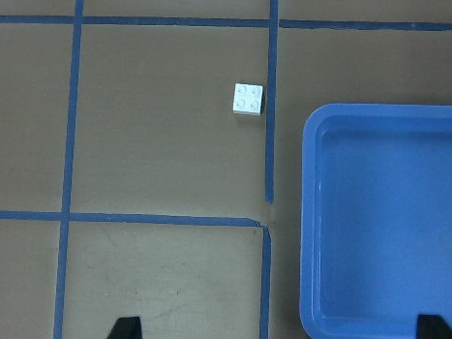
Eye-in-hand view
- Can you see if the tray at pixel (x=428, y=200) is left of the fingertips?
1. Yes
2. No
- 2
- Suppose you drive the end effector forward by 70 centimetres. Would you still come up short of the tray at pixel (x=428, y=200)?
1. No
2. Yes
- 1
